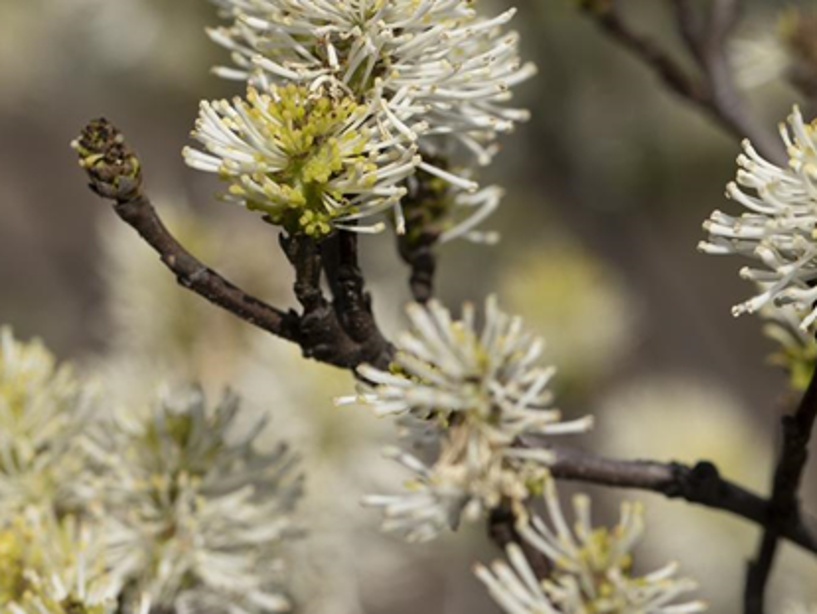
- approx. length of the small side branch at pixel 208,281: 4.7 centimeters.
